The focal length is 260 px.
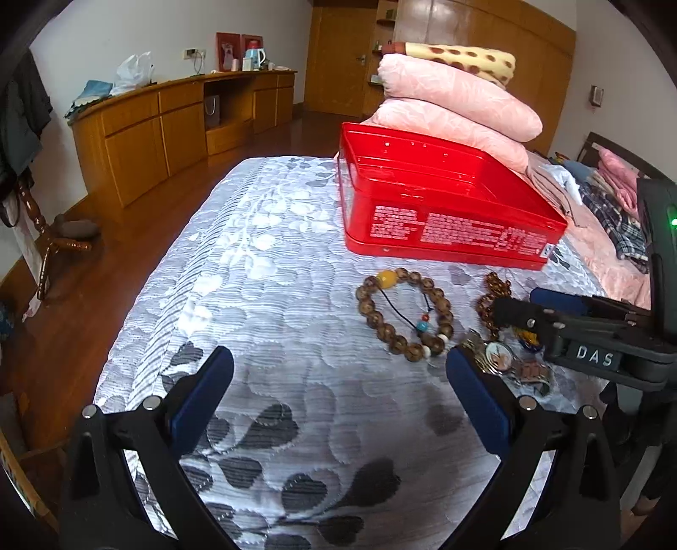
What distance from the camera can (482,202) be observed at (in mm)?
182

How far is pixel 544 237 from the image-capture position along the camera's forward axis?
0.209 meters

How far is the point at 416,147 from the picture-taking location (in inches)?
14.10

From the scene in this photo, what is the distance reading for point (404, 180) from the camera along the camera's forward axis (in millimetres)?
360

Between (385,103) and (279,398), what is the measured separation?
3.426 feet

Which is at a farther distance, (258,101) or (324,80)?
(324,80)

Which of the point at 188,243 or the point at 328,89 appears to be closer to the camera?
the point at 188,243

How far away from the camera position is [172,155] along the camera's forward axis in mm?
1194

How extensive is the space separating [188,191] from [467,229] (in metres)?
1.437

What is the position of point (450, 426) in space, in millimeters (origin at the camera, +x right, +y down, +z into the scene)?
(63, 85, 122)

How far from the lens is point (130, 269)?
30.99 inches

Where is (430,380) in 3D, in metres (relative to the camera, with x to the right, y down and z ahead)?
(0.055, 0.062, 0.143)

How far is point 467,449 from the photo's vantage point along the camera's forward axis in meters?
0.111

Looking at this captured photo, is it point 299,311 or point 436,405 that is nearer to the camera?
point 436,405

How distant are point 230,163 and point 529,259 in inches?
68.99

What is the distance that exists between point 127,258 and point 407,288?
1.139 meters

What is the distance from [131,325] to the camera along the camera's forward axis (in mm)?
141

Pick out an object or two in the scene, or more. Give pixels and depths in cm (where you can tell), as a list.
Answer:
- bracelet (404, 312)
- watch (499, 358): 15.0 cm
